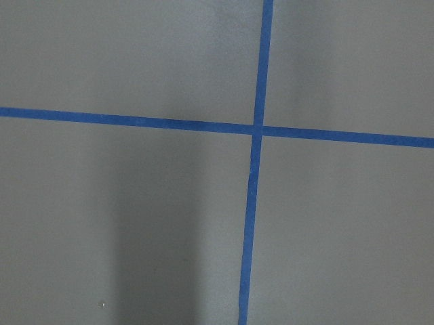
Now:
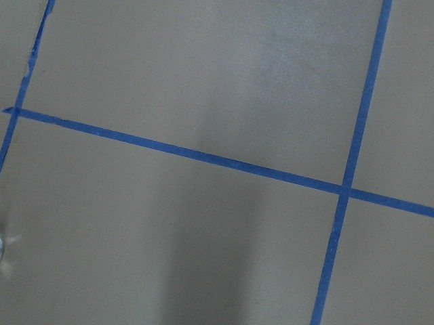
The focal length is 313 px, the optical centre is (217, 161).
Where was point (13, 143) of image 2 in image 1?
out of view
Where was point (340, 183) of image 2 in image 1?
[252, 123]
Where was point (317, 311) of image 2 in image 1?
[246, 255]
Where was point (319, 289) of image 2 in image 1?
[245, 233]
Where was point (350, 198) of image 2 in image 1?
[263, 137]
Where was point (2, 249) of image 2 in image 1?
out of view
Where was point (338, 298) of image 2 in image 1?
[264, 238]
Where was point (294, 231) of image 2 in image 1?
[212, 181]
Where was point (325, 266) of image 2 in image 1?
[247, 210]
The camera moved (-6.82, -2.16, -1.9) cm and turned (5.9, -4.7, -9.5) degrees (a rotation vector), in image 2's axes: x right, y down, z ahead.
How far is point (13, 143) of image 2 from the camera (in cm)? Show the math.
Match in image 1: out of view, so can't triangulate
Depth ~ 38.6 cm
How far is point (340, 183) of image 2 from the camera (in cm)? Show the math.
Match in image 1: (252, 123)
Lens distortion: small
Without the rotation = (252, 123) rotated by (-5.9, 4.7, 9.5) degrees = (281, 163)
Shift in x = 281 - 340 = -59 px
Pixels from centre = 281 - 217 = 64 px
Depth = (focal length * move right - pixels from centre * move ahead) / shift = (313 * (-6.82) - 64 * (-1.9)) / (-59) = (-2134.66 - (-121.6)) / (-59) = -2013.06 / (-59) = 34.1 cm
